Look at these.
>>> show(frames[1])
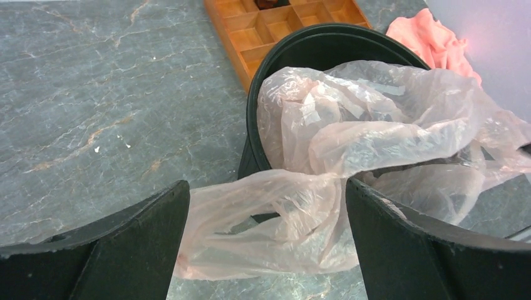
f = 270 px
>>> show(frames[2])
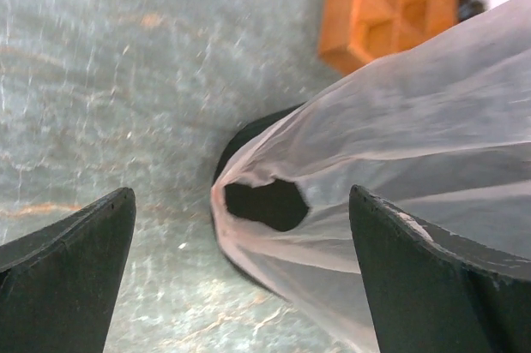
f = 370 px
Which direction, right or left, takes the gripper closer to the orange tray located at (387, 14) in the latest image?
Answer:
Right
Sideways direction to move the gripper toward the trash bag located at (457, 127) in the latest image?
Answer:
Right
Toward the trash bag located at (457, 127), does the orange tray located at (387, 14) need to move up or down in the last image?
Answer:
Down
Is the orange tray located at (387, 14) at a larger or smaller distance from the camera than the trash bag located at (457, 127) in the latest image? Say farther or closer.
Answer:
Farther
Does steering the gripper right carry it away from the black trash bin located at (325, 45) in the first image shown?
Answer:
No
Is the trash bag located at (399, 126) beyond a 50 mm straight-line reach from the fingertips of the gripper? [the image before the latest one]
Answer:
Yes
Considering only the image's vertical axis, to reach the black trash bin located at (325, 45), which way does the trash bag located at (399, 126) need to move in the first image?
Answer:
Up
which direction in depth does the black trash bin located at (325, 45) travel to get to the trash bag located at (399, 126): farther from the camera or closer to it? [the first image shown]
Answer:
Closer
